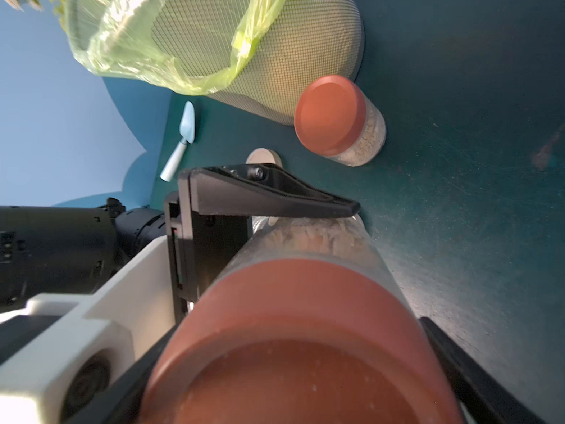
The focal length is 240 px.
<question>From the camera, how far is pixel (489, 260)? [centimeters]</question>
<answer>25.5 centimeters.</answer>
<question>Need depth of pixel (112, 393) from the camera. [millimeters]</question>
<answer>67 millimeters.</answer>
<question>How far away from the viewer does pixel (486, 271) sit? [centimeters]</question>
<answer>25.7 centimeters.</answer>
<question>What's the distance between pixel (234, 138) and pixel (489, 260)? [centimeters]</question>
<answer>46.4 centimeters.</answer>
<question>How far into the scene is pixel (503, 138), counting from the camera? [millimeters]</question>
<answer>246 millimeters.</answer>
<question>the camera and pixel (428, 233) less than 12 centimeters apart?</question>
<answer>No.</answer>
